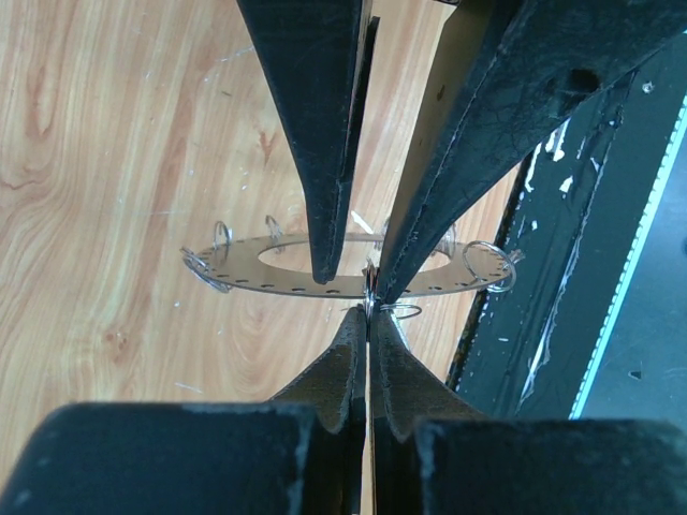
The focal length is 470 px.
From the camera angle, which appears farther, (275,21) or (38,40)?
(38,40)

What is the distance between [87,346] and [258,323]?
13.3cm

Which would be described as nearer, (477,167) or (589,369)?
(477,167)

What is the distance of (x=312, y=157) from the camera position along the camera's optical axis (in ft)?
0.294

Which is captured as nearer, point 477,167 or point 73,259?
point 477,167

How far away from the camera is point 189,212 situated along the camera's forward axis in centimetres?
36.6

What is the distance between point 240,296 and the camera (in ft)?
1.245

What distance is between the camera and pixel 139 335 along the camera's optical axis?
378 millimetres

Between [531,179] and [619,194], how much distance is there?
8.4 centimetres

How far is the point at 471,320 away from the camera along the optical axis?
409 millimetres

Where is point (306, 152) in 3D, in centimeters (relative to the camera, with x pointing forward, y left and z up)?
(8.9, 0.7, 2.0)

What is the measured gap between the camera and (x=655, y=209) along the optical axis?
399mm

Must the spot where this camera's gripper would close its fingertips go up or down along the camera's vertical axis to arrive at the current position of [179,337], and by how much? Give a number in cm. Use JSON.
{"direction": "down", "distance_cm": 4.6}

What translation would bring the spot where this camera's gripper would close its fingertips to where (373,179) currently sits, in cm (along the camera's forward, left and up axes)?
(22.5, -1.6, 8.1)

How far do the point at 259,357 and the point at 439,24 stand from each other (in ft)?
0.998

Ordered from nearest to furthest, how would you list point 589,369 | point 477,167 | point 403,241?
point 477,167 < point 403,241 < point 589,369

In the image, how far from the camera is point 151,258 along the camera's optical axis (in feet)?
1.211

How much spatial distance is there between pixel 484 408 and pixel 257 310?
0.733ft

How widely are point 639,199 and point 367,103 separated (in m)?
0.255

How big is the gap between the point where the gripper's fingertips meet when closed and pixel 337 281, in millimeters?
19

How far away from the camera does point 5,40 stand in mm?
335

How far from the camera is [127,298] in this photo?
373mm

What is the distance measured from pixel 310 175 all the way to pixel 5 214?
0.355 metres

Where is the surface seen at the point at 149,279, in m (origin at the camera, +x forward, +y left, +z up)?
(0.372, 0.150, -0.017)

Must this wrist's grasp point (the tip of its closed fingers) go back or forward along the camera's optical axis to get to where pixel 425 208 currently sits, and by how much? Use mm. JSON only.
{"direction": "back", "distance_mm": 51}

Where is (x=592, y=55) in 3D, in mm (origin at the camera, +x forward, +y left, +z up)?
(61, -34, 28)

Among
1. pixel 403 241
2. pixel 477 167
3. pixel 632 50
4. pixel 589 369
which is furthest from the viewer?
pixel 589 369
